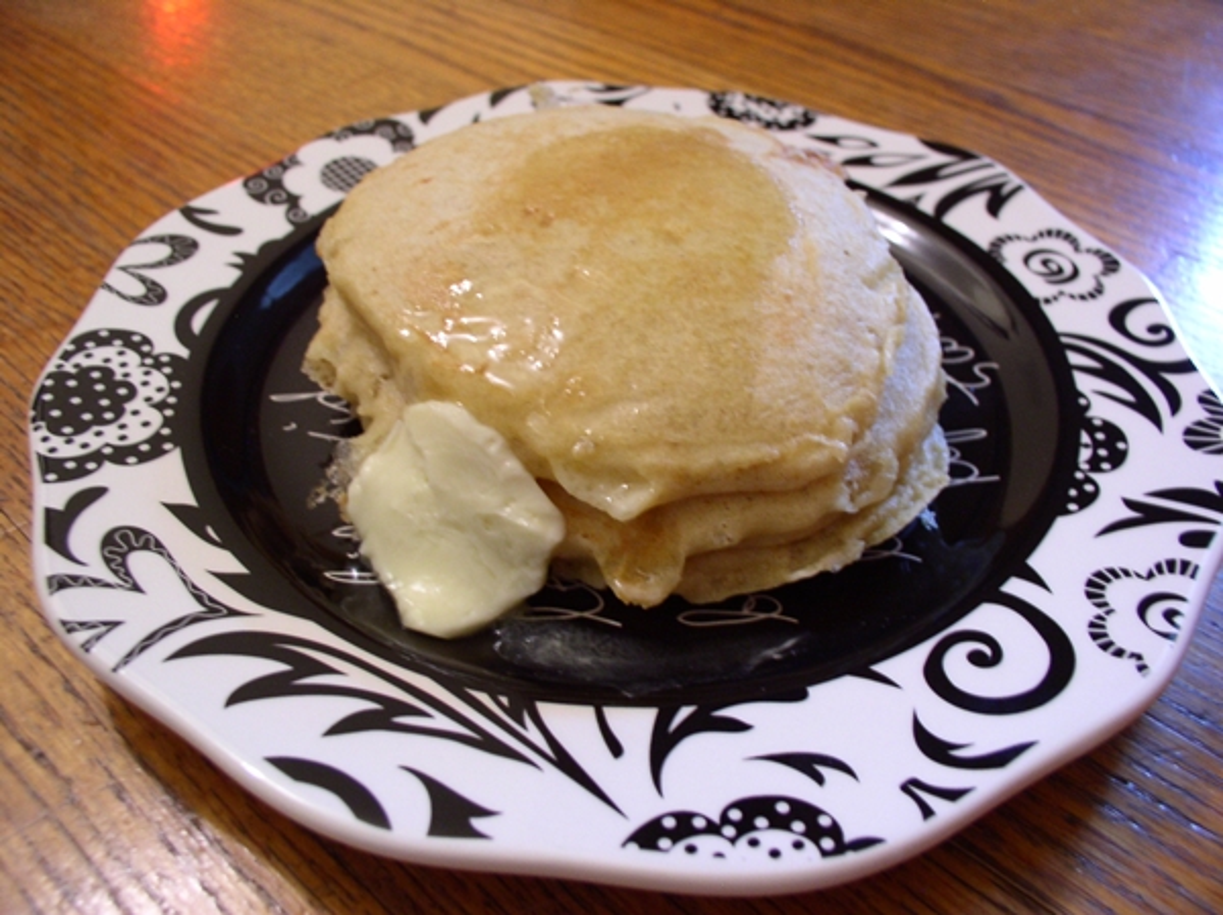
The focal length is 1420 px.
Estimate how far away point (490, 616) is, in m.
0.244
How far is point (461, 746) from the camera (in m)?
0.219
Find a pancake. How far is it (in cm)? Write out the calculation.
Pixel: (649, 339)
Edges: (343, 210), (942, 467)
Apparent size = √((942 - 343)² + (467 - 210)²) = 652 px
Real size ≈ 11.6 cm
Depth = focal length · real size / apparent size = 1420 · 11.6 / 652 = 25.3 cm
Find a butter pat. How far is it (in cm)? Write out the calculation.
Pixel: (451, 520)
Edges: (406, 410), (492, 620)
Apparent size = √((492 - 406)² + (620 - 410)²) = 227 px
Real size ≈ 3.9 cm
Depth = focal length · real size / apparent size = 1420 · 3.9 / 227 = 24.4 cm
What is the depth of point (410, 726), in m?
0.220
